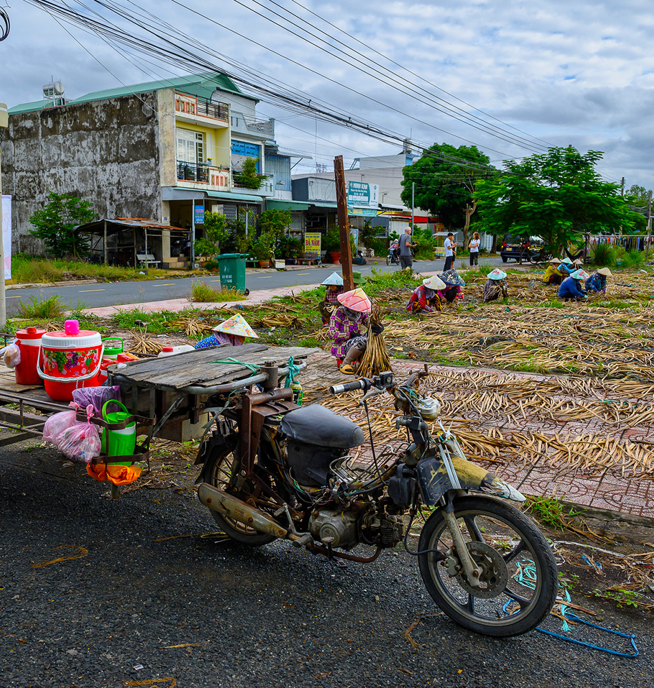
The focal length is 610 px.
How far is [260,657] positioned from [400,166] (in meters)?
68.6

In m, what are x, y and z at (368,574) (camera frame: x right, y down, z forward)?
(0.23, 1.25, 3.33)

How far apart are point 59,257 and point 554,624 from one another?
1170 inches

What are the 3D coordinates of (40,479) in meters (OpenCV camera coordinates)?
(-2.12, 1.00, 4.54)

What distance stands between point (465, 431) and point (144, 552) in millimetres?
3082

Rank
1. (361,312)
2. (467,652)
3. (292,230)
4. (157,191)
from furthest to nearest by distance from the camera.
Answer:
(292,230)
(157,191)
(361,312)
(467,652)

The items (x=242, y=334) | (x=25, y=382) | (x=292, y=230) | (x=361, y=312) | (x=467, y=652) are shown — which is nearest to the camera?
(x=467, y=652)

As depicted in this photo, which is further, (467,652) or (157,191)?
(157,191)

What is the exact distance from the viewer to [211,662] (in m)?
2.57

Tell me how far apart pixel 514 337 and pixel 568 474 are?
17.6 ft

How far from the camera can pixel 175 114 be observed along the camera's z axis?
29703mm

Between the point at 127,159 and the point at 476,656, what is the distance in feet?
106

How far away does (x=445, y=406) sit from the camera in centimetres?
638

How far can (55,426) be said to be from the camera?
3520 mm

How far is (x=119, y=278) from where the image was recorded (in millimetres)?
23031

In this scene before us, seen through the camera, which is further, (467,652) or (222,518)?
(222,518)

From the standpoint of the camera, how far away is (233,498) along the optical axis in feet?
11.0

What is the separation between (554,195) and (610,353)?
1938cm

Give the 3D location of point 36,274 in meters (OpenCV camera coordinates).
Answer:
(-10.19, -2.42, 21.48)

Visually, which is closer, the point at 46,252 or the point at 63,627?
the point at 63,627

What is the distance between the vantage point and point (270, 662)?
257cm

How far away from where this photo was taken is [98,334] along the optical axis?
3.93 metres

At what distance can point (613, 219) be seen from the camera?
84.7ft
